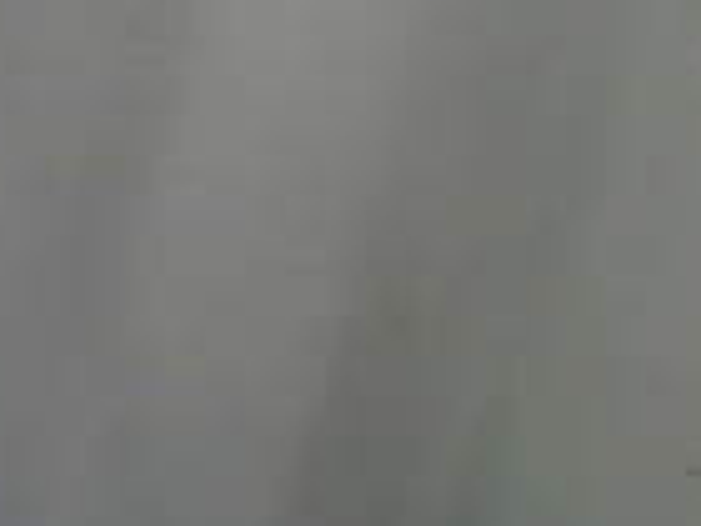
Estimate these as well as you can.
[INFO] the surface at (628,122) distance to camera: 7 in
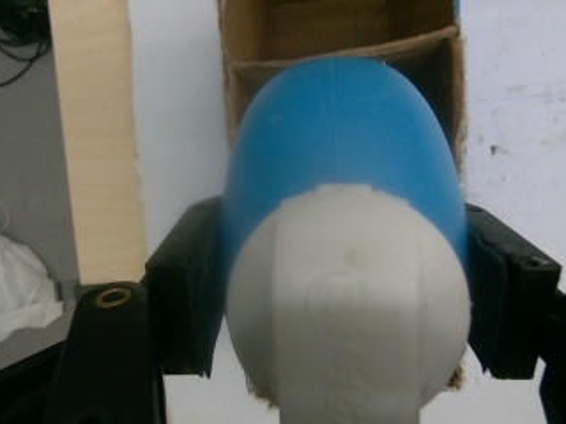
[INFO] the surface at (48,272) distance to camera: 43 in
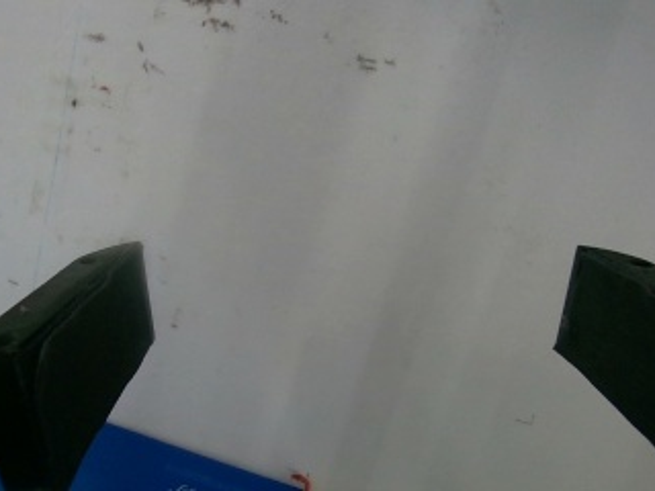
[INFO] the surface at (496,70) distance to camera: 7 in
